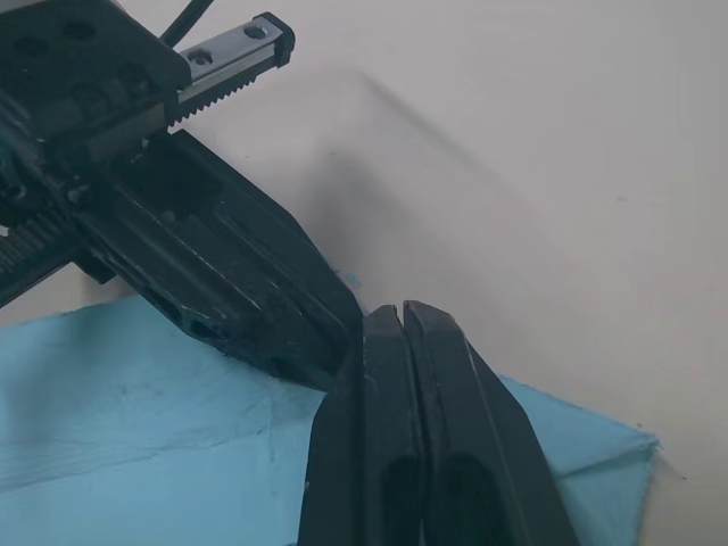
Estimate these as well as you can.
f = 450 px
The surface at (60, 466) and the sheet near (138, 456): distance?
1.8 cm.
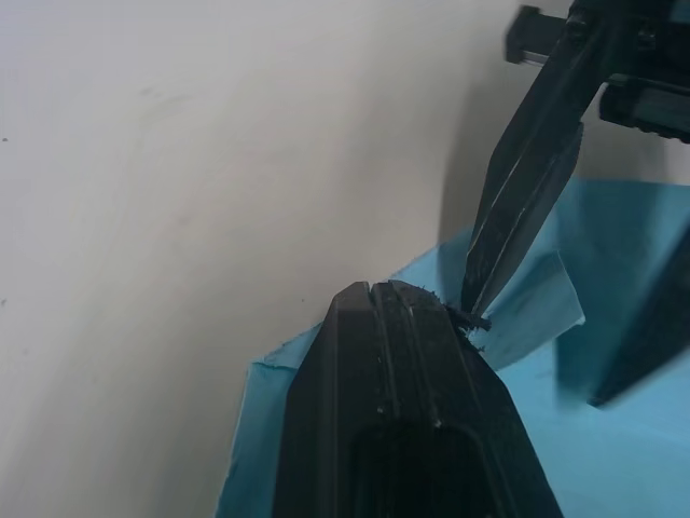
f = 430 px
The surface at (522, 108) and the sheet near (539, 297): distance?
4.7 cm.
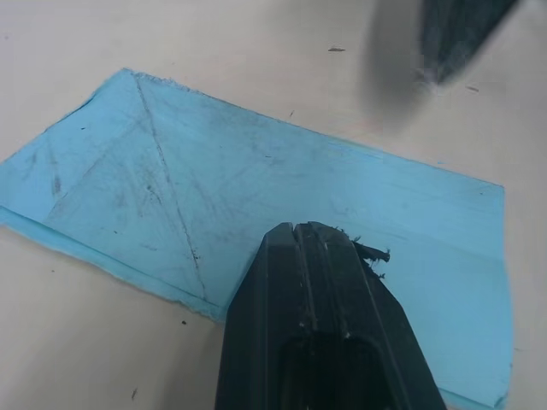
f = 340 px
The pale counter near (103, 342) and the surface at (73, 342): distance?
0.8 cm.
